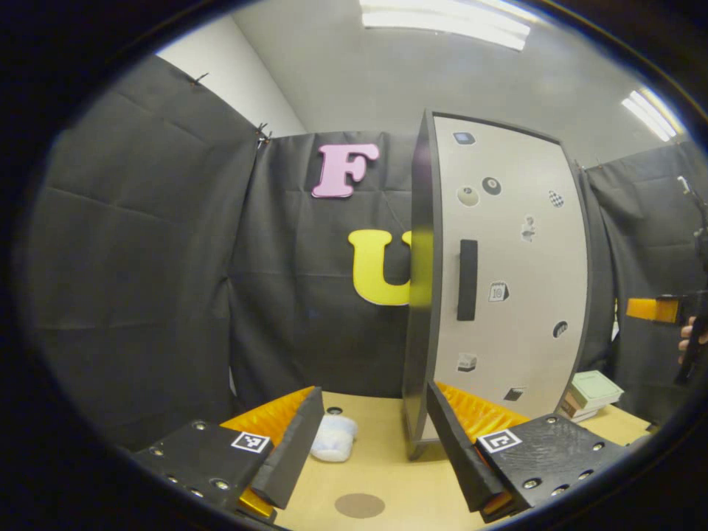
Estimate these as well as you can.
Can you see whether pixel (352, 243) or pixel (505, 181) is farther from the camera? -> Pixel (352, 243)
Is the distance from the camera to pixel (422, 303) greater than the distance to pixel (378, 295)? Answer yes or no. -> No
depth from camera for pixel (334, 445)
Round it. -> 39 cm
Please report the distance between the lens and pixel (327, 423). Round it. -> 46 cm
